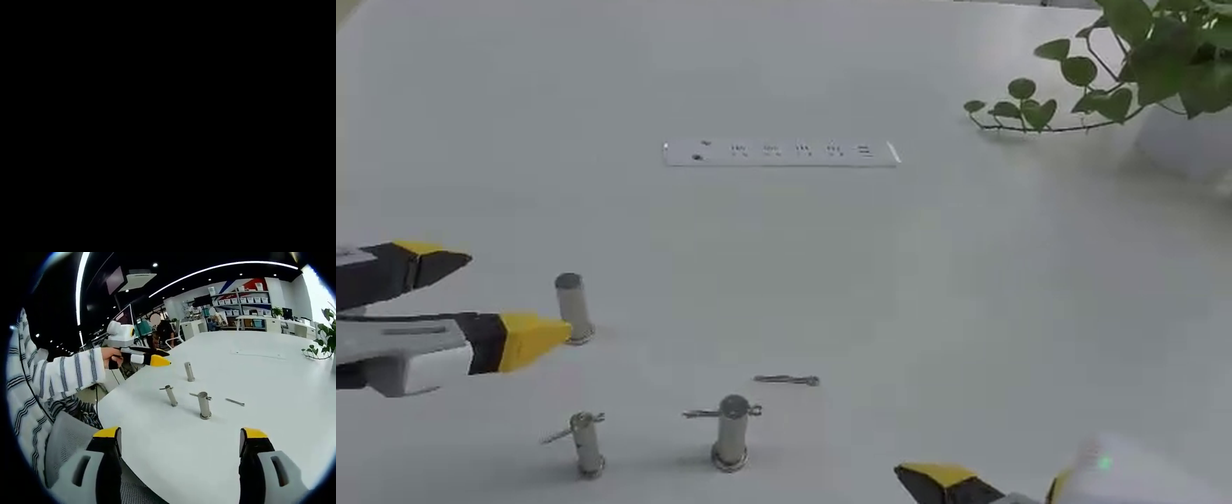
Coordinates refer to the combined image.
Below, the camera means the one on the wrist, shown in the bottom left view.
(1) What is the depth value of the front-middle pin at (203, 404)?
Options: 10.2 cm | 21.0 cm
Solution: 21.0 cm
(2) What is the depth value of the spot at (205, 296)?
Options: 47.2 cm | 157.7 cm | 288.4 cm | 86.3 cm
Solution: 288.4 cm
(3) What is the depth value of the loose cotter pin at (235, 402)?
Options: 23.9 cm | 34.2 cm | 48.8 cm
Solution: 23.9 cm
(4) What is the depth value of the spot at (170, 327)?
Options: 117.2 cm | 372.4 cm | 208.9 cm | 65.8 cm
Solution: 208.9 cm
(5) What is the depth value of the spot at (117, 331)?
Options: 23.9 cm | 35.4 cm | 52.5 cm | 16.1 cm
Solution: 23.9 cm
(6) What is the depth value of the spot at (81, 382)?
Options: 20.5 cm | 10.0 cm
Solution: 20.5 cm
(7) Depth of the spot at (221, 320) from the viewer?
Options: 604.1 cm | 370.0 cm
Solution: 370.0 cm
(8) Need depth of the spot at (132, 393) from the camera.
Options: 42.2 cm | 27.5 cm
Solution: 42.2 cm
